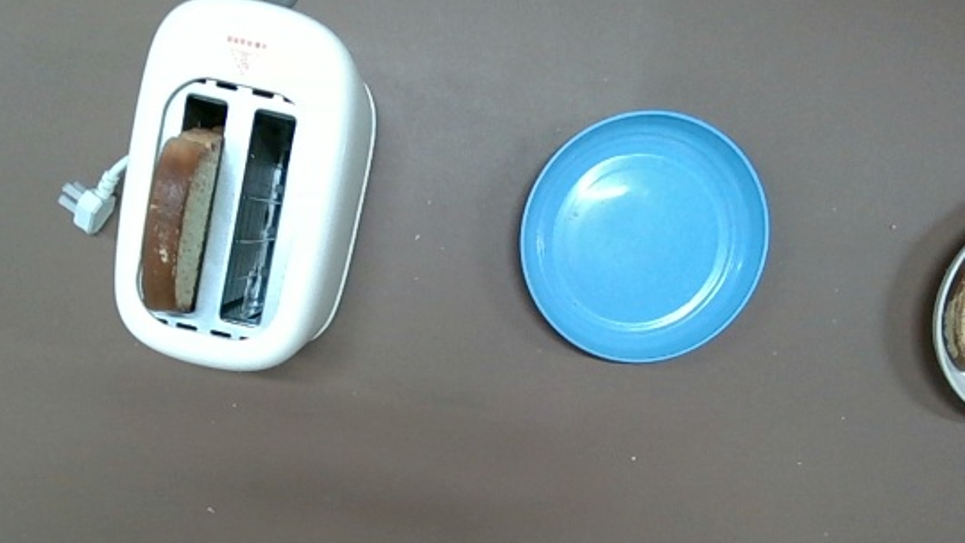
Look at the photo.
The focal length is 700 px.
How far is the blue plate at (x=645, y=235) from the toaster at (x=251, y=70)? My estimate is 336 millimetres.
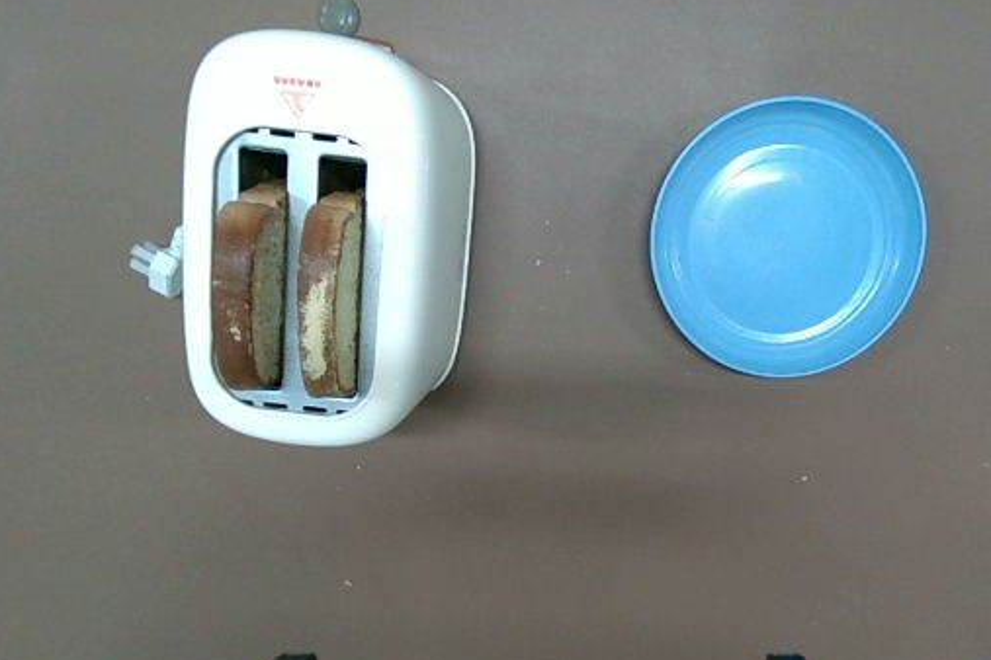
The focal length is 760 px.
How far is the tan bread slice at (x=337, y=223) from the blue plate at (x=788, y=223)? My estimate is 326 millimetres.
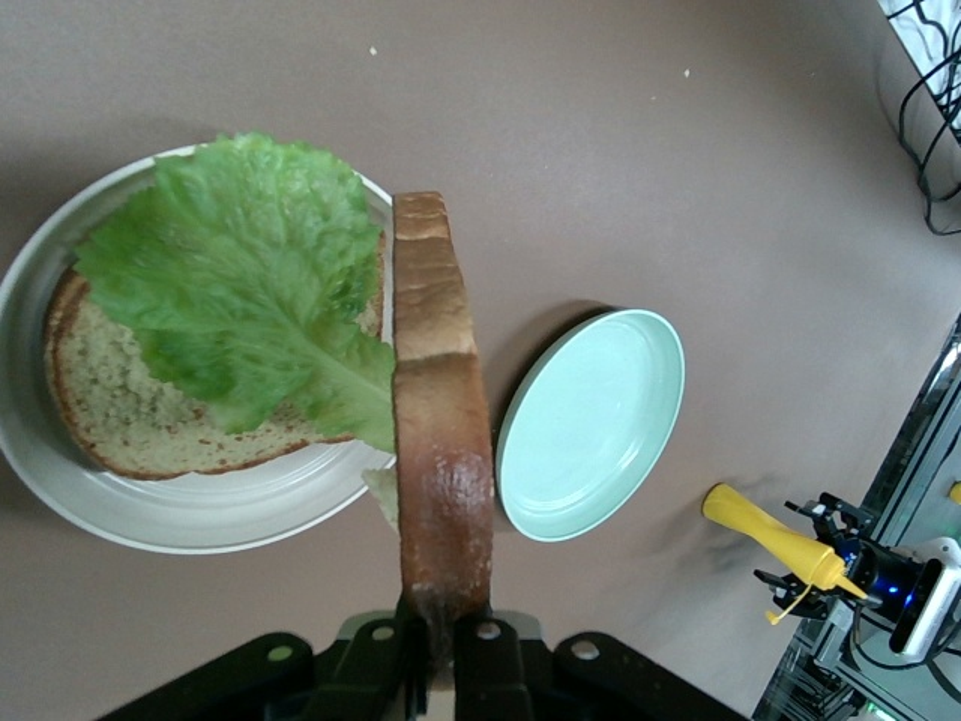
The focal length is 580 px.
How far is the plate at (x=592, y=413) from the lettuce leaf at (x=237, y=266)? My estimate is 353 millimetres.
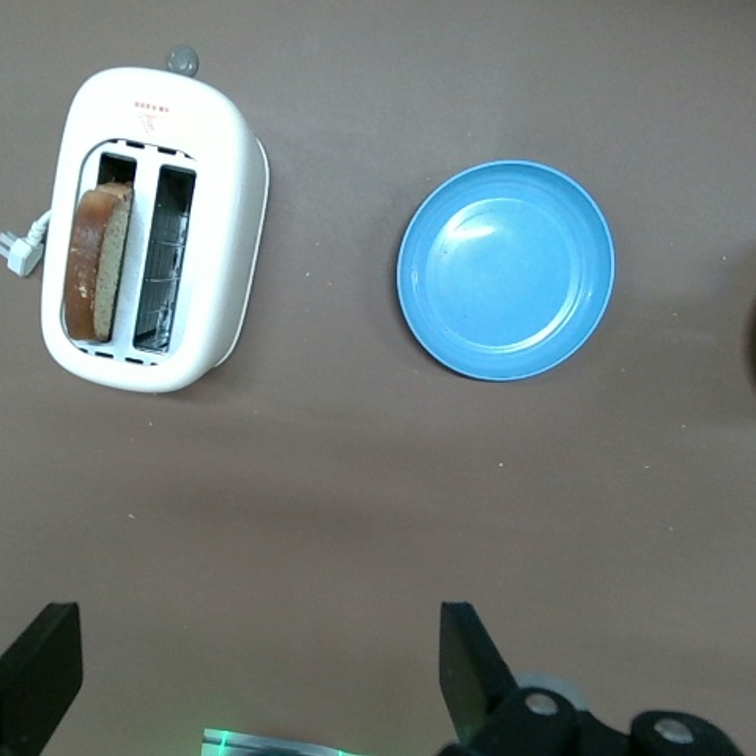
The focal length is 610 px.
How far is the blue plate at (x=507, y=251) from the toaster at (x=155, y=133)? My estimate is 332 millimetres.
